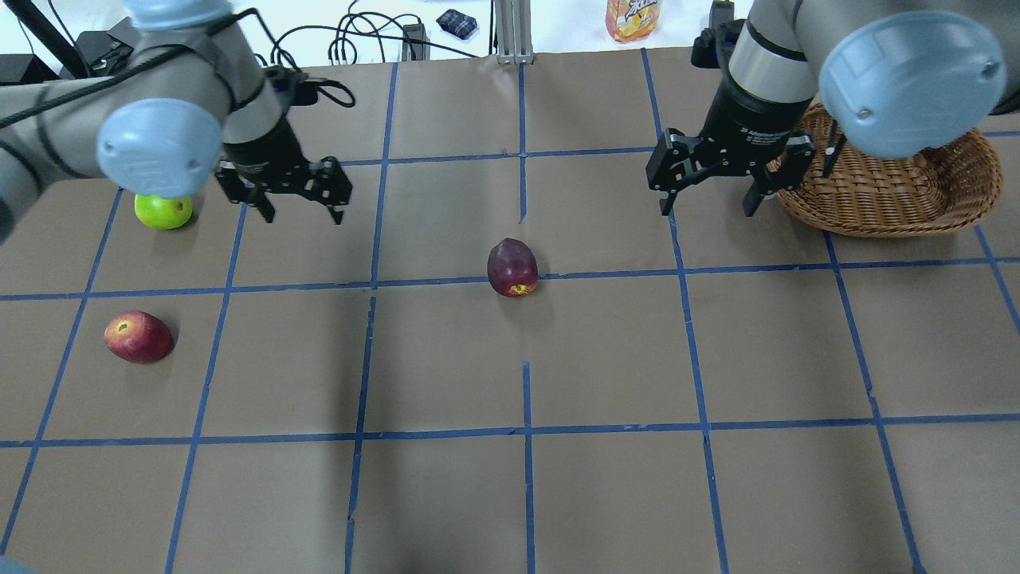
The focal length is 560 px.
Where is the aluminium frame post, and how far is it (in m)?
(512, 17), 0.973 m
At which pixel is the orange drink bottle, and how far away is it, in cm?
(626, 21), 114.4 cm
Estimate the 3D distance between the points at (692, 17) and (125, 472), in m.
1.332
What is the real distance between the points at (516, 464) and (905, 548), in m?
0.501
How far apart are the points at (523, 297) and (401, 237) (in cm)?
23.6
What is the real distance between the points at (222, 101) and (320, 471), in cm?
52.0
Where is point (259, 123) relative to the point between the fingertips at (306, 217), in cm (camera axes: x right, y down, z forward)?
1.8, -7.1, -17.4
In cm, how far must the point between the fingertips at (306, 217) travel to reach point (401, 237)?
22.3
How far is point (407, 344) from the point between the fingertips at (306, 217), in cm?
24.3
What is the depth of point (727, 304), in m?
0.845
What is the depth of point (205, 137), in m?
0.427
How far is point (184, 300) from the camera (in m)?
0.903
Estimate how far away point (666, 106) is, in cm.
100.6
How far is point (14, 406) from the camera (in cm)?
83.7
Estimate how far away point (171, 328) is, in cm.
86.1
